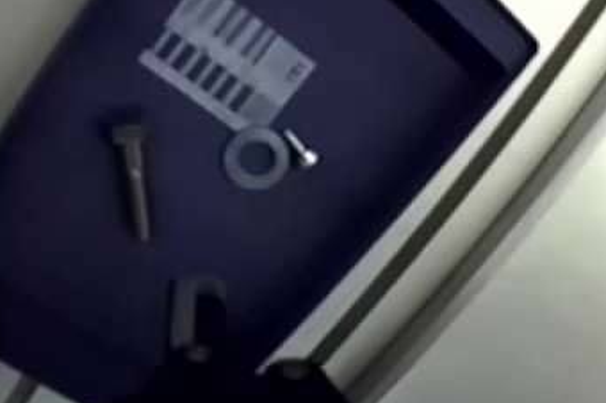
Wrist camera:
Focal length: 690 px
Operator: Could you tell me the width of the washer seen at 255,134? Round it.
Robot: around 0.02 m
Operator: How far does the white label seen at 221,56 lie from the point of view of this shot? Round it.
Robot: around 0.23 m
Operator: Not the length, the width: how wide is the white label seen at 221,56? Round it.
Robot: around 0.05 m
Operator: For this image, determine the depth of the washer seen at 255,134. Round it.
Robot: around 0.24 m
